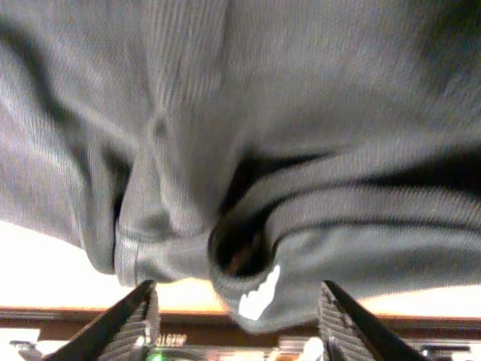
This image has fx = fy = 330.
Along the tool's pointing axis, how far past the tip is the fabric near 331,129 (centimetres)?
3.5
Could you tell me how far to the left or right the fabric near 331,129 is from the fingers (centimetres)? Positive means right.
+3.1
